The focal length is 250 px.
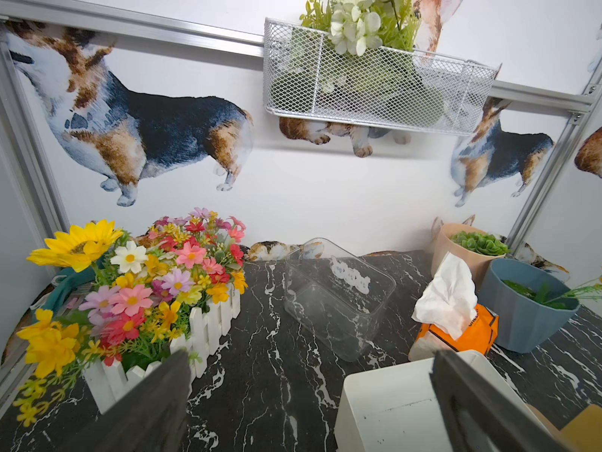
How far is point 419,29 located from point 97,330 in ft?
2.197

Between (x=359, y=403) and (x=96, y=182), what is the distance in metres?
0.579

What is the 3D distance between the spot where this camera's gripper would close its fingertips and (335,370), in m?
0.354

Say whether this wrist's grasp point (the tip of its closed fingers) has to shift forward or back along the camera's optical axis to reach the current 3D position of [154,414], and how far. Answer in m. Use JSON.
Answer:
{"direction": "back", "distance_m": 0.020}

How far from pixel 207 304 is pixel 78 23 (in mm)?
413

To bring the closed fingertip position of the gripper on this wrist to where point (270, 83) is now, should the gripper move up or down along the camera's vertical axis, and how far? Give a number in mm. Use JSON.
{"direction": "up", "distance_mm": 246}

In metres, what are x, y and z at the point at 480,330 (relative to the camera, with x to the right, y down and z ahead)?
(0.286, 0.156, 0.387)

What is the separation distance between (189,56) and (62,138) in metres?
0.257

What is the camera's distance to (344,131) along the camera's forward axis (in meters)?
0.547

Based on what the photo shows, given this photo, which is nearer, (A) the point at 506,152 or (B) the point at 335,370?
(B) the point at 335,370

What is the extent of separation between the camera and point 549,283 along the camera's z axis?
0.453m

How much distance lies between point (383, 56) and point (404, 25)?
6.2 centimetres

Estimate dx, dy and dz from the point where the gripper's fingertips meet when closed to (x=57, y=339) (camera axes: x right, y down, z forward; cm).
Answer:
(-19.4, 3.4, 11.3)

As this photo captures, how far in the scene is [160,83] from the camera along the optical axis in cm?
44.9

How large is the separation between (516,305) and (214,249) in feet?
1.654

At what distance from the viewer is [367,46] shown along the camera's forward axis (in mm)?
350

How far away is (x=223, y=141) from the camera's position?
1.684ft

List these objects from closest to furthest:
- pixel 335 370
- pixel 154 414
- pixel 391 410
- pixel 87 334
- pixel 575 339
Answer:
pixel 154 414 < pixel 87 334 < pixel 391 410 < pixel 335 370 < pixel 575 339

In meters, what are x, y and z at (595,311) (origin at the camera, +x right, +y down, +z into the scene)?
(0.725, 0.197, 0.579)

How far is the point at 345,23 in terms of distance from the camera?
32.4 centimetres

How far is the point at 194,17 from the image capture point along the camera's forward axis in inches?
16.18

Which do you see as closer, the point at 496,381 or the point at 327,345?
the point at 496,381

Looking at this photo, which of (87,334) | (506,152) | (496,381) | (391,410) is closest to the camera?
(87,334)

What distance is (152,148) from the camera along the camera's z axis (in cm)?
49.4

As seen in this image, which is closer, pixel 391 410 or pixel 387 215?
pixel 391 410

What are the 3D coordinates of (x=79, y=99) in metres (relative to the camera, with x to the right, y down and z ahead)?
(-0.366, -0.197, 0.437)

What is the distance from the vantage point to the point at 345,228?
665 mm
